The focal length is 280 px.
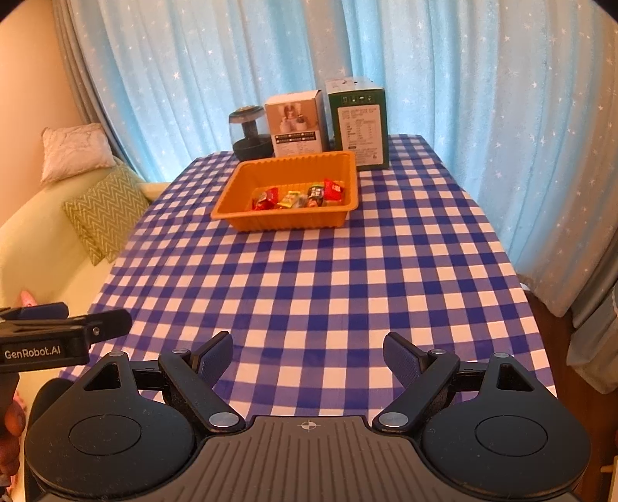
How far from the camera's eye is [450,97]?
2.443ft

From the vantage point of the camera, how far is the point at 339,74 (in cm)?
73.6

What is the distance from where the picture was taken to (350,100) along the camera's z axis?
553 millimetres

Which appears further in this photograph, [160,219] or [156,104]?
[156,104]

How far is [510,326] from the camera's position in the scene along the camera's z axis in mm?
325

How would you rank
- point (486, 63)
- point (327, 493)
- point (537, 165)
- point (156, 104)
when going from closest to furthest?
point (327, 493), point (486, 63), point (537, 165), point (156, 104)

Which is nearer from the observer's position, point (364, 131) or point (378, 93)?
point (378, 93)

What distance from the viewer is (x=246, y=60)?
835 mm

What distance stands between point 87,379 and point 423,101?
97.7 cm

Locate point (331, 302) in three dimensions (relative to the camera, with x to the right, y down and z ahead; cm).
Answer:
(3.4, 5.1, 41.8)

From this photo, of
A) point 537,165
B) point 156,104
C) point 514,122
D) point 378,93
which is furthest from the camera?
point 156,104

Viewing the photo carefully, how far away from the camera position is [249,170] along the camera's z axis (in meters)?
0.653

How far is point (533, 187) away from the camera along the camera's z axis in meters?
0.774

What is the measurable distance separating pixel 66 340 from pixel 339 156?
0.607m

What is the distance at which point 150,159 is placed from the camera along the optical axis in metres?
1.374

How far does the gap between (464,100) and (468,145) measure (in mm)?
159

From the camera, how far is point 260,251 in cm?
52.3

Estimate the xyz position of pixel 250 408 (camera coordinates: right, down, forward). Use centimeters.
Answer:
(-7.1, 17.1, 31.7)

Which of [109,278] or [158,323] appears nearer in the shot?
[158,323]

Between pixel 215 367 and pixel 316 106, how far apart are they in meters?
0.698

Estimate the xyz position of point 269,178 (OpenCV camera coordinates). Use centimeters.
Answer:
(-9.5, -21.2, 66.2)

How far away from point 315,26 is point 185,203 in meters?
0.643

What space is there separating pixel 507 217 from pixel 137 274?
1.182 metres
